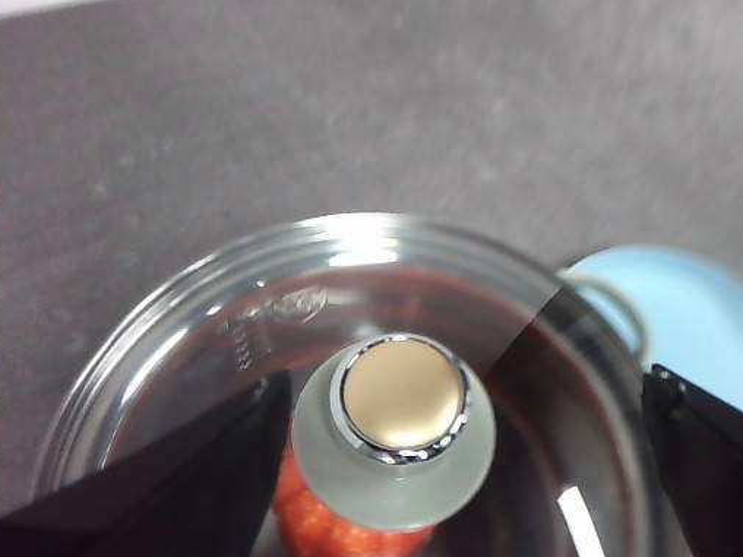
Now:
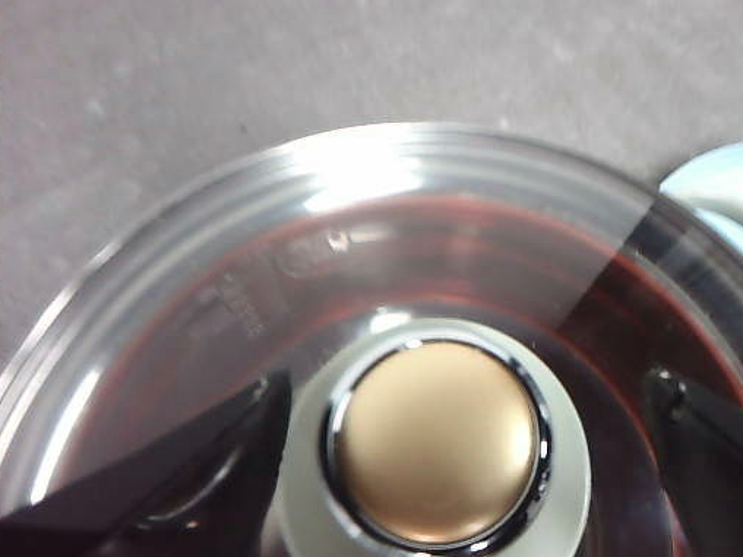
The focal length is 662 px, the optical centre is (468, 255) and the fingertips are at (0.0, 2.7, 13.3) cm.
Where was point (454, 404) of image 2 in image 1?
[416, 374]
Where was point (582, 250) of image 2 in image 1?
[505, 319]
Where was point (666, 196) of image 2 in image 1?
[569, 284]
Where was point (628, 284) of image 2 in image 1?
[538, 347]
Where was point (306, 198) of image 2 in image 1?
[301, 262]
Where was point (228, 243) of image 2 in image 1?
[241, 291]
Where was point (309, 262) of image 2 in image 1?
[295, 312]
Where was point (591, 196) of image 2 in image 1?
[510, 276]
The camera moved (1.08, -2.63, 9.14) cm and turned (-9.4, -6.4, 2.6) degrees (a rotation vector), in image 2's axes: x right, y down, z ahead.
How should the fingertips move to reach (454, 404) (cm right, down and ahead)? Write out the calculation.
In image 1: (416, 374)
Lens distortion: small
Corrected for the turn = (416, 374) rotated by (9.4, 6.4, -2.6) degrees = (493, 264)
Disparity in y = 264 - 404 = -140 px
Pixels from centre = 264 - 255 = 9 px
Depth = (focal length * move down - pixels from centre * move ahead) / disparity = (662 * (-2.63) - 9 * 9.14) / (-140) = (-1741.06 - 82.26) / (-140) = -1823.32 / (-140) = 13.0 cm
Right of the camera = (x - centre x) * depth / focal length = (454 - 468) * 13.0 / 662 = -0.3 cm
Down from the camera = (y - centre y) * depth / focal length = (404 - 255) * 13.0 / 662 = 2.9 cm
From the fingertips = (right, down, depth) - fingertips = (-0.3, 2.9, 13.0) - (0.0, 2.7, 13.3) = (-0.3, 0.2, -0.3) cm
If I closed now, would that point be between the fingertips? yes
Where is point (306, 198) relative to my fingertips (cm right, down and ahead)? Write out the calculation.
In image 1: (301, 262)
Lens distortion: small
Corrected for the turn = (301, 262) rotated by (9.4, 6.4, -2.6) degrees = (375, 159)
Disparity in x = 375 - 306 = 69 px
Pixels from centre = 375 - 468 = -93 px
Depth = (focal length * move right - pixels from centre * move ahead) / disparity = (662 * 1.08 - (-93) * 9.14) / 69 = (714.96 - (-850.02)) / 69 = 1564.98 / 69 = 22.7 cm
Right of the camera = (x - centre x) * depth / focal length = (306 - 468) * 22.7 / 662 = -5.6 cm
Down from the camera = (y - centre y) * depth / focal length = (198 - 255) * 22.7 / 662 = -2.0 cm
From the fingertips = (right, down, depth) - fingertips = (-5.6, -2.0, 22.7) - (0.0, 2.7, 13.3) = (-5.6, -4.7, 9.4) cm
If I closed now, would that point be between the fingertips? no
